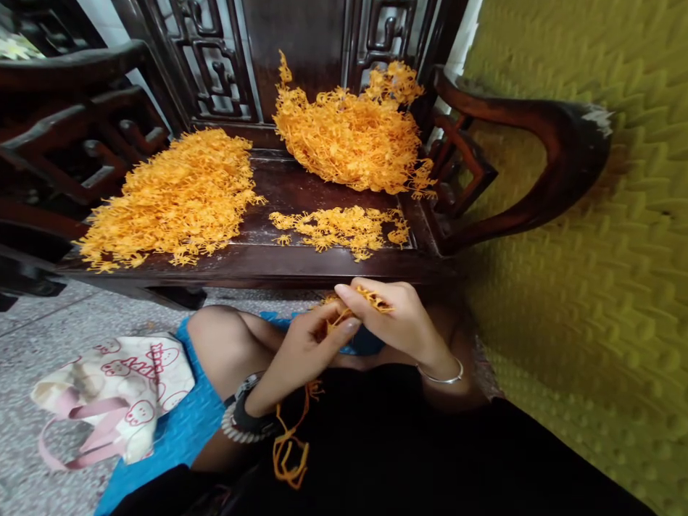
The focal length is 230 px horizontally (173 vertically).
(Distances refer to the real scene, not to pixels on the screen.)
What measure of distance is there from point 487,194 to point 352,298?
40.9 centimetres

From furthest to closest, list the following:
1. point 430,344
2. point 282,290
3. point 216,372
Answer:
point 282,290 > point 216,372 > point 430,344

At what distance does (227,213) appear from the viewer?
14.80 inches

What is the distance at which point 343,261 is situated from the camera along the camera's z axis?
378 millimetres

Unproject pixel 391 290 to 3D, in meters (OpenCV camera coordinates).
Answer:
(0.042, 0.038, 0.203)

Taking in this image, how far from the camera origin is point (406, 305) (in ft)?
0.649

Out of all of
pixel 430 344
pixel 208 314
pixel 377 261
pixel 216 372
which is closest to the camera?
pixel 430 344

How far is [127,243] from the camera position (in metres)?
0.331

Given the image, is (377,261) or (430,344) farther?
(377,261)

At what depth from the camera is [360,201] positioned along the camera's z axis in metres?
0.490

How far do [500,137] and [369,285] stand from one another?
16.25 inches

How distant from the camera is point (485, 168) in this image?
30.2cm

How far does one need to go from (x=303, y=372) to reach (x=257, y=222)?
0.342 m

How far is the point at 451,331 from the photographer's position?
0.555 m

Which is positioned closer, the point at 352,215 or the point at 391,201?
the point at 352,215

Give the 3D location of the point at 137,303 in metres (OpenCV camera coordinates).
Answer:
(-0.576, 0.168, 0.638)

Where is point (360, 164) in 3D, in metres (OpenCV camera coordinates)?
(0.031, -0.238, 0.433)

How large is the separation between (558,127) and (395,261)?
265mm

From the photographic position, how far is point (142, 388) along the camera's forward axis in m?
0.428

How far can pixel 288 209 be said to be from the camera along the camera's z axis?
1.496 ft

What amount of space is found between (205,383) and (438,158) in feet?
2.578

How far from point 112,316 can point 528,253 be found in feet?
3.123
